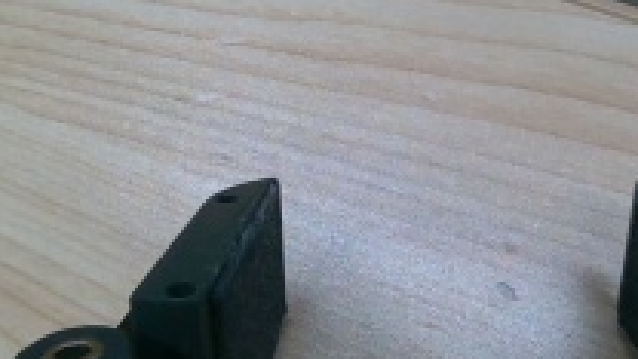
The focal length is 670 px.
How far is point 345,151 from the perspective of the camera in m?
0.12

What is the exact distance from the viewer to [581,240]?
108 mm

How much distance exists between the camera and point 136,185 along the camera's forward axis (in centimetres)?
12.3

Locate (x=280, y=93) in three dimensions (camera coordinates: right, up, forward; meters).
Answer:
(-0.007, 0.016, 0.131)

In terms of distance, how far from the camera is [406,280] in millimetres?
108

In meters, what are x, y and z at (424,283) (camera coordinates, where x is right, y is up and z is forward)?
(0.017, -0.017, 0.107)

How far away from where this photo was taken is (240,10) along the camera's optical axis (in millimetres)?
144

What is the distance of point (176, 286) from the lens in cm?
6.8

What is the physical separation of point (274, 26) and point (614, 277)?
8.3 cm

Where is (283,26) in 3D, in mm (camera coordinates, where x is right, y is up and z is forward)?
(-7, 31, 140)

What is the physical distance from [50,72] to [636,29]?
118 mm

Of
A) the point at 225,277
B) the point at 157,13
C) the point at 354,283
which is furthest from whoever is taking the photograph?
the point at 157,13

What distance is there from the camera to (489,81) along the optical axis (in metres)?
0.13

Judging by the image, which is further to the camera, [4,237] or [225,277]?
[4,237]

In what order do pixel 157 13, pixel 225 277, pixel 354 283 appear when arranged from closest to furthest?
pixel 225 277
pixel 354 283
pixel 157 13

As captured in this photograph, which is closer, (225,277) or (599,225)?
(225,277)

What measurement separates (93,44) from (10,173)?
3.2cm

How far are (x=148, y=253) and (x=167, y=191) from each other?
1.2cm

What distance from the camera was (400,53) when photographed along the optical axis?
0.439ft

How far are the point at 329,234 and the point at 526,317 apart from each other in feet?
0.12

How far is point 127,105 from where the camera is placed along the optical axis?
13.3cm

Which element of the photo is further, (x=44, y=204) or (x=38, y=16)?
(x=38, y=16)

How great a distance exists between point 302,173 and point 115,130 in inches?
1.46
